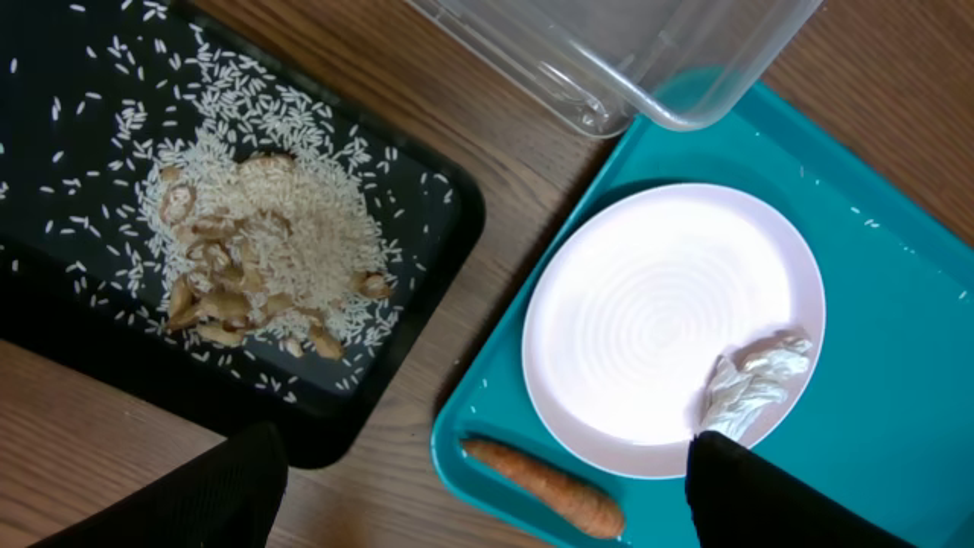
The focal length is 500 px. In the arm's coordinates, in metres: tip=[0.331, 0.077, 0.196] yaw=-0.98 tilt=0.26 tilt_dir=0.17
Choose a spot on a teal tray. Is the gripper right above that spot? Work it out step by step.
Teal tray: at (874, 439)
Spot straight below the gripper: (451, 258)
Offset right in the image ≈ 0.299 m
Offset up in the image ≈ -0.133 m
Image right, in the arm's axes = (cos(yaw), sin(yaw)) = (cos(-0.98), sin(-0.98)) = (0.557, -0.830)
Image up, in the arm's axes = (-sin(yaw), cos(yaw)) = (0.830, 0.557)
Move = offset right × image right + offset up × image up = 0.299 × (0.557, -0.830) + (-0.133) × (0.830, 0.557) = (0.056, -0.322) m
New position = tip + move = (0.331, 0.077) + (0.056, -0.322) = (0.387, -0.245) m
Length of the move = √(0.056² + (-0.322)²) = 0.327 m
Lined up (within 0.02 m)? 0.327 ≥ 0.02, so no
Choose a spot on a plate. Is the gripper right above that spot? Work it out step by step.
Plate: at (681, 279)
Spot straight below the gripper: (451, 258)
Offset right in the image ≈ 0.138 m
Offset up in the image ≈ -0.013 m
Image right, in the arm's axes = (cos(yaw), sin(yaw)) = (cos(-0.98), sin(-0.98)) = (0.557, -0.830)
Image up, in the arm's axes = (-sin(yaw), cos(yaw)) = (0.830, 0.557)
Move = offset right × image right + offset up × image up = 0.138 × (0.557, -0.830) + (-0.013) × (0.830, 0.557) = (0.066, -0.122) m
New position = tip + move = (0.331, 0.077) + (0.066, -0.122) = (0.397, -0.045) m
Length of the move = √(0.066² + (-0.122)²) = 0.139 m
Lined up (within 0.02 m)? 0.139 ≥ 0.02, so no
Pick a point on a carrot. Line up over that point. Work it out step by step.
Carrot: at (580, 503)
Spot straight below the gripper: (451, 258)
Offset right in the image ≈ 0.081 m
Offset up in the image ≈ -0.157 m
Image right, in the arm's axes = (cos(yaw), sin(yaw)) = (cos(-0.98), sin(-0.98)) = (0.557, -0.830)
Image up, in the arm's axes = (-sin(yaw), cos(yaw)) = (0.830, 0.557)
Move = offset right × image right + offset up × image up = 0.081 × (0.557, -0.830) + (-0.157) × (0.830, 0.557) = (-0.085, -0.155) m
New position = tip + move = (0.331, 0.077) + (-0.085, -0.155) = (0.246, -0.078) m
Length of the move = √((-0.085)² + (-0.155)²) = 0.177 m
Lined up before moving (within 0.02 m)? 0.177 ≥ 0.02, so no
